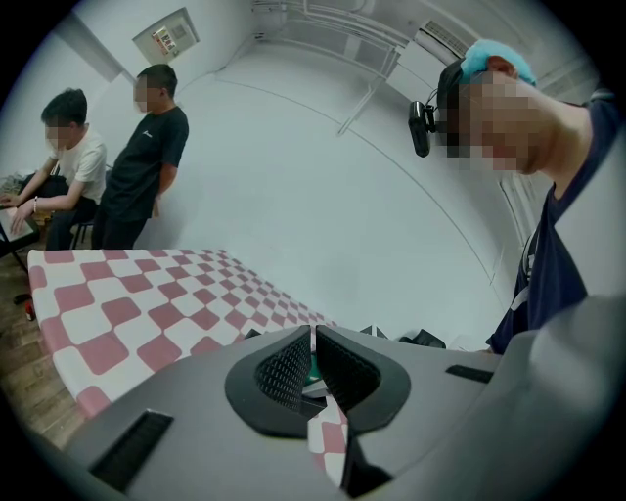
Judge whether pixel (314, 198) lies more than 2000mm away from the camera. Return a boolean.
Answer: false
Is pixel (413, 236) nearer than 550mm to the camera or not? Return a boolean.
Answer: false
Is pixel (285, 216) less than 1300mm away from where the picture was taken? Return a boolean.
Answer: true
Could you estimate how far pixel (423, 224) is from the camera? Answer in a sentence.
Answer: Seen from the camera, pixel (423, 224) lies at a depth of 1046mm.
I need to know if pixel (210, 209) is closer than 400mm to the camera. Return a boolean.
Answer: false
